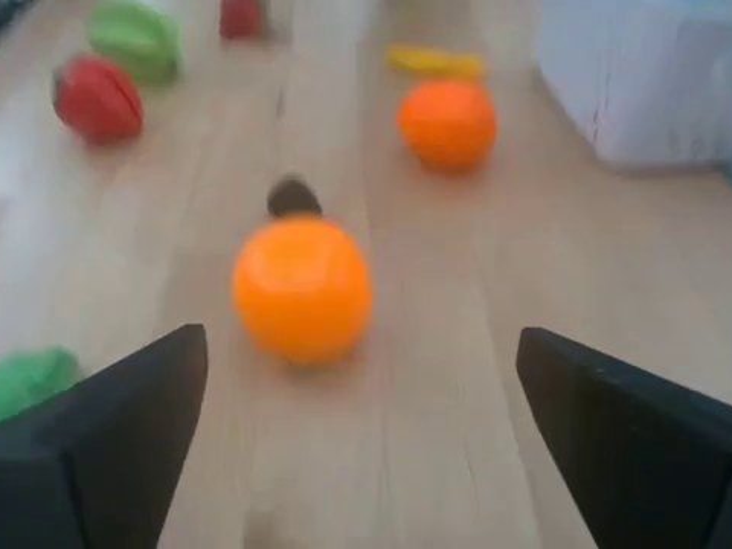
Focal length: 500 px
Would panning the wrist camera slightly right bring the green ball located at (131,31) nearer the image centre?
no
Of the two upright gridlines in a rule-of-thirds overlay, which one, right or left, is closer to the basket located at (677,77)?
right
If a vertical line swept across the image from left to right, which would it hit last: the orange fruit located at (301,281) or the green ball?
the orange fruit
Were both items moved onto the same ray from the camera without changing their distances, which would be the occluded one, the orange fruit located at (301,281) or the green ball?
the green ball
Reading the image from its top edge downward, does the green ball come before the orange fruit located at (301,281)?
yes
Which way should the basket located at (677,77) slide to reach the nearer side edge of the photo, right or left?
right
